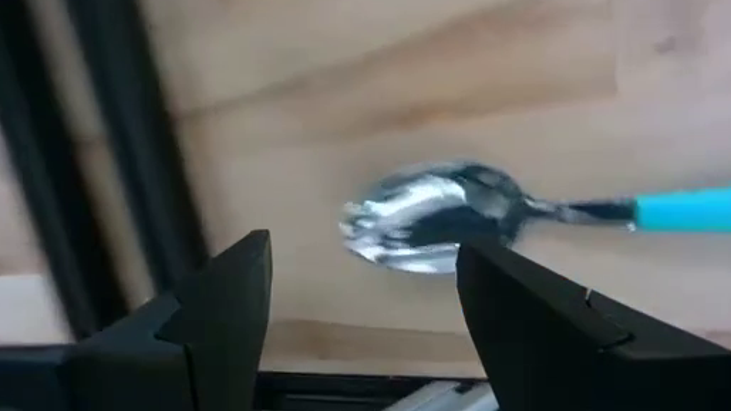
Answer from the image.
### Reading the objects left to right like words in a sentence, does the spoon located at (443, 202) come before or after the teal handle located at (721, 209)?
Before

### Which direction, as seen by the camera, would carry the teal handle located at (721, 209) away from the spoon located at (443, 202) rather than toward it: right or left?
Right

